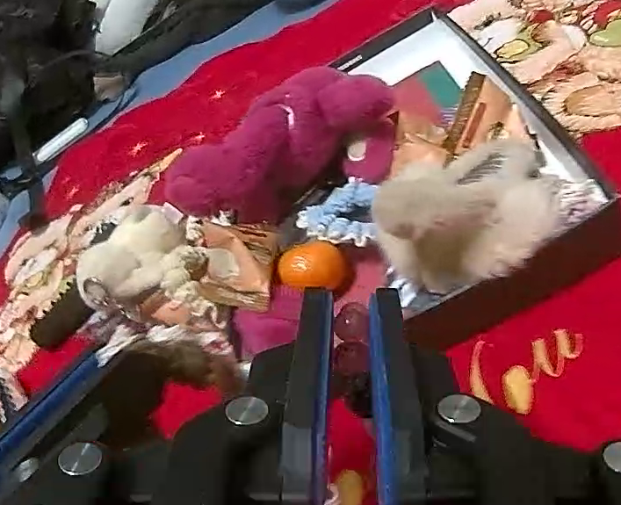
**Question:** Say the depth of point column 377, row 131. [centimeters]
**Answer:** about 35.2cm

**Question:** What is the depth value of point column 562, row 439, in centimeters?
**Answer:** about 18.8cm

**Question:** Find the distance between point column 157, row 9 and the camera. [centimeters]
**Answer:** about 119.0cm

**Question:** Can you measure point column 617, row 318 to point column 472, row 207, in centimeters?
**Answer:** about 8.3cm

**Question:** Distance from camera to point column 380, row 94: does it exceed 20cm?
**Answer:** yes

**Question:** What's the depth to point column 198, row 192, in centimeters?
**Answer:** about 30.2cm

